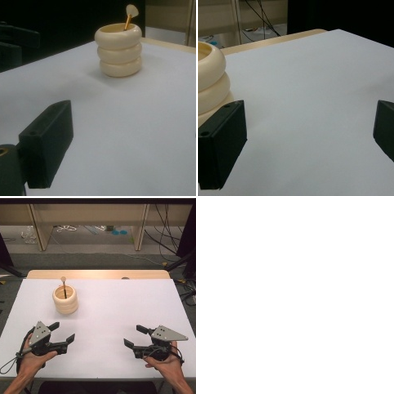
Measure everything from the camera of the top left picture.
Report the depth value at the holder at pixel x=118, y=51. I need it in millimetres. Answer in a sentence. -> From where the picture was taken, the holder at pixel x=118, y=51 is about 369 millimetres away.
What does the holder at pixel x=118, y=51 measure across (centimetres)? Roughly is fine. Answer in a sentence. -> The width of the holder at pixel x=118, y=51 is 10 centimetres.
